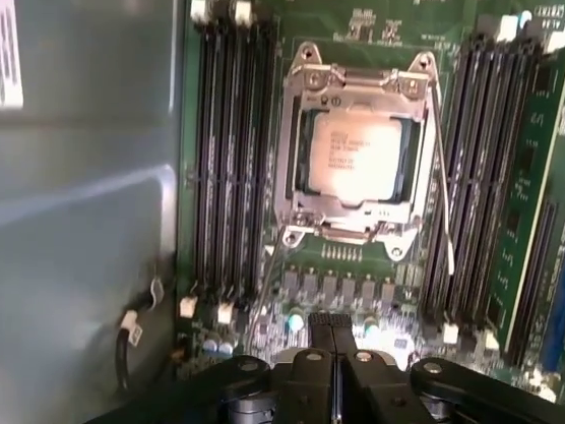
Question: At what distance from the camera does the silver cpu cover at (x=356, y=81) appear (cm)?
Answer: roughly 18.6 cm

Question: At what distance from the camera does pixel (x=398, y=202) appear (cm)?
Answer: roughly 19.5 cm

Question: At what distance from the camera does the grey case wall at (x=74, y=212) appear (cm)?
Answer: roughly 14.1 cm

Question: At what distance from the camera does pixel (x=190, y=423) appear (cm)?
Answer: roughly 9.3 cm

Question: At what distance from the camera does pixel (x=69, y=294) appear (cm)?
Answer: roughly 14.6 cm

